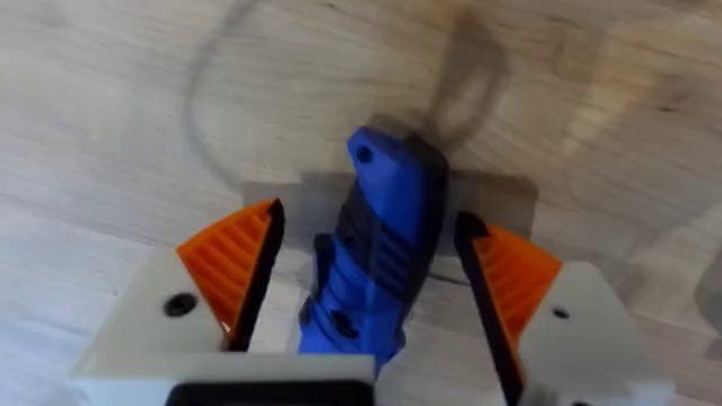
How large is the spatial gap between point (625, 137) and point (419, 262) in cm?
10.5

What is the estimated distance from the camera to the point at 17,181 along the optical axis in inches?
8.78

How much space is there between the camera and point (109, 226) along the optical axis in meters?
0.230

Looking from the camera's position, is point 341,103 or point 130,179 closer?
point 341,103

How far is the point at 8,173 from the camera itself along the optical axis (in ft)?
0.727

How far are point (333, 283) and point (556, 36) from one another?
14.0 cm

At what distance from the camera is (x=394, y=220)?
0.183 meters

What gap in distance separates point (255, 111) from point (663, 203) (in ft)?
0.636

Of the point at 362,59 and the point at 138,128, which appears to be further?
the point at 138,128

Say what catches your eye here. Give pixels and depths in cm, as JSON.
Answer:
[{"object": "blue screwdriver", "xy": [378, 259], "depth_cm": 17.6}]

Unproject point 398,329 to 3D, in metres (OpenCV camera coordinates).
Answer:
(0.017, 0.067, 0.208)

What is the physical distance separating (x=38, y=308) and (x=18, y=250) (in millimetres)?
45

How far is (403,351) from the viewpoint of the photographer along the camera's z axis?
249 mm

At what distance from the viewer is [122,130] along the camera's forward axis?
203 mm

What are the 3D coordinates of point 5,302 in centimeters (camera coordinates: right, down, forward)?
(-23.3, 6.9, 26.7)

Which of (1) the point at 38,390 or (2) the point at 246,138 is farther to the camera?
(1) the point at 38,390

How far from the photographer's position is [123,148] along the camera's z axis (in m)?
0.207

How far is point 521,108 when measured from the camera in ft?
0.585
